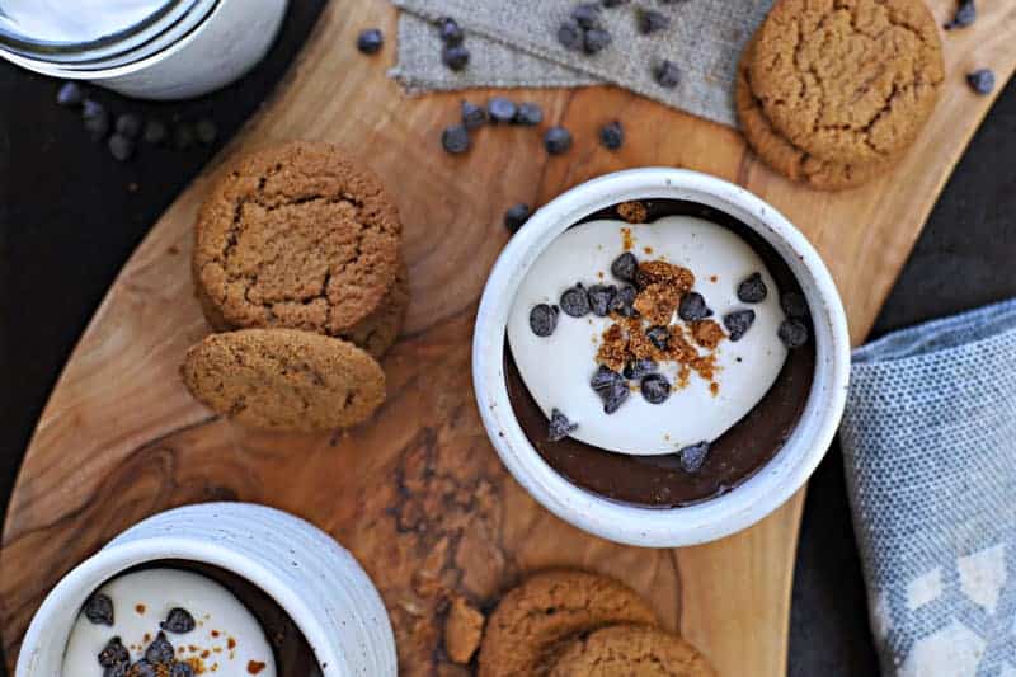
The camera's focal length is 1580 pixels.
Which is further into the scene, the whipped cream topping located at (582, 335) or pixel (19, 184)? Use a full sentence.
=> Of the whipped cream topping located at (582, 335) and pixel (19, 184), the more remote from the camera is pixel (19, 184).
What depth does the camera see the chocolate pudding located at (687, 377) at, in millimeters? Use a full sentence.
=> The chocolate pudding located at (687, 377) has a depth from the camera of 394 millimeters.
The white ceramic ramekin located at (749, 490) to the chocolate pudding located at (687, 377), how far, in millimeters? Use a full sentence.
=> Taking depth into account, the white ceramic ramekin located at (749, 490) and the chocolate pudding located at (687, 377) are 33 millimeters apart.
Is the separation between the white ceramic ramekin located at (749, 490) and the camera under 200 millimeters?
=> No.
Estimate the distance between the camera and pixel (379, 332). In millimeters, please. Use a full sentence.
=> In camera coordinates, pixel (379, 332) has a depth of 415 millimeters.
Calculate the distance from the whipped cream topping located at (582, 335) to pixel (294, 186). In millimeters, please. Use a full sentence.
=> A straight line from the whipped cream topping located at (582, 335) to pixel (294, 186) would be 85 millimeters long.
